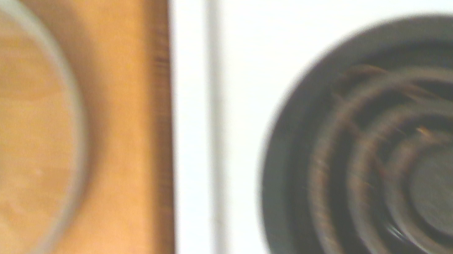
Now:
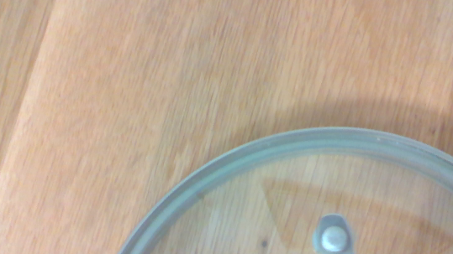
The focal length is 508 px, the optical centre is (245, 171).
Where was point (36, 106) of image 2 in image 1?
out of view
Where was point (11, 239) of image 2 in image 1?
out of view
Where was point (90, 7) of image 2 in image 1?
out of view
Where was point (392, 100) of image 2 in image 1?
out of view
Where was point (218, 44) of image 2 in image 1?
out of view
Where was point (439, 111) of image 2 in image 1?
out of view
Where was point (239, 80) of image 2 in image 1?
out of view
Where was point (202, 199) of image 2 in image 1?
out of view
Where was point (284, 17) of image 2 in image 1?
out of view
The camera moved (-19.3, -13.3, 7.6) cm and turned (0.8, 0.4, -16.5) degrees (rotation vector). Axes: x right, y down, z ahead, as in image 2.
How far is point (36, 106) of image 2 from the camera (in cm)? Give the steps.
In image 1: out of view, so can't triangulate
Depth: about 19.7 cm
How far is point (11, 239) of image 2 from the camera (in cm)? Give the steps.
In image 1: out of view, so can't triangulate
Depth: about 19.2 cm
